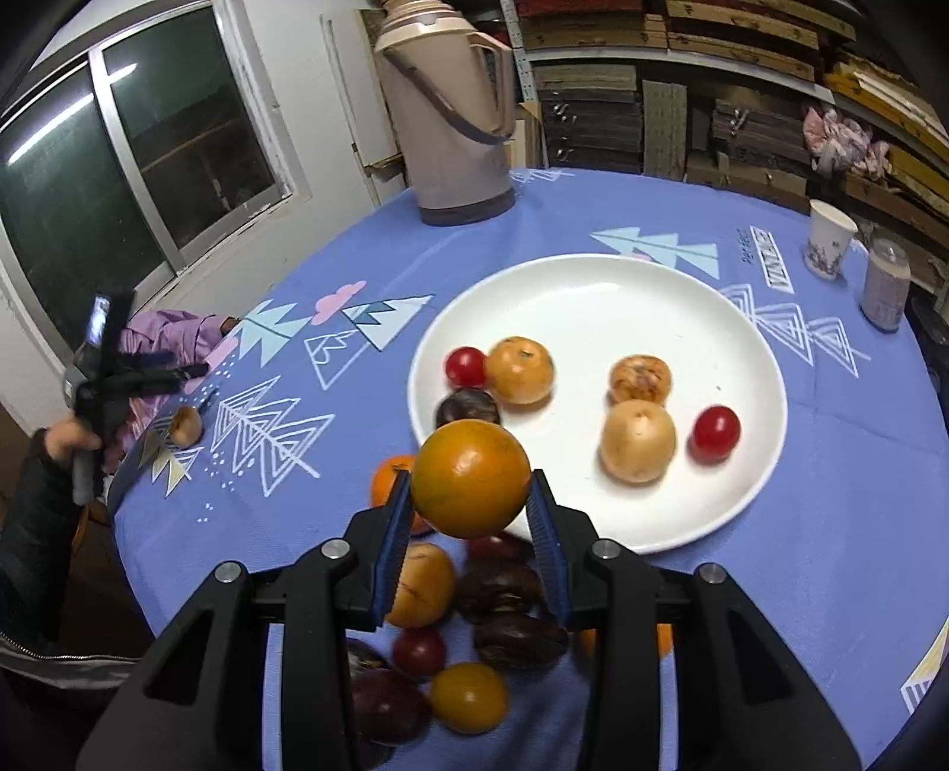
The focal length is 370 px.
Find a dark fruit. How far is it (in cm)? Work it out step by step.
Position in the image: (469, 402)
Endpoints: (437, 408), (496, 405)
Apparent size = √((496 − 437)² + (408 − 405)²) = 59 px
True size ≈ 3.6 cm
Depth = focal length × true size / apparent size = 370 × 3.6 / 59 = 22.6 cm
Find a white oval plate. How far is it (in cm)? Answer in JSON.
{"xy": [594, 309], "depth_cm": 29.2}
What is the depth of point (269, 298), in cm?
45.5
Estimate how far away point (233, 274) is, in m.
1.064
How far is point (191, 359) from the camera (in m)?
0.699
